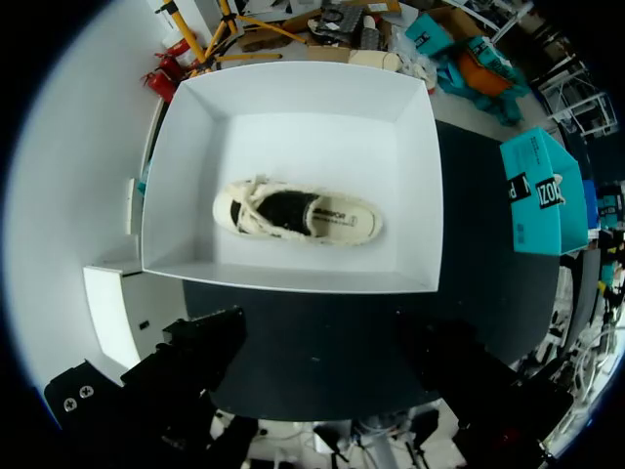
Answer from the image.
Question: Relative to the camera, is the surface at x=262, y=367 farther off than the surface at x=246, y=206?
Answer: yes

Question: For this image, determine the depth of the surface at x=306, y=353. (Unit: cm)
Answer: 34.5

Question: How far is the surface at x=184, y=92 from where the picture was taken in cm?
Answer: 21.3

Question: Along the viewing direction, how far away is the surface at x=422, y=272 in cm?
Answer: 24.5

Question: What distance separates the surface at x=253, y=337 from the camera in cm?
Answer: 34.3

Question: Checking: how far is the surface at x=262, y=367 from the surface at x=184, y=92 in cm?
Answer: 51.9

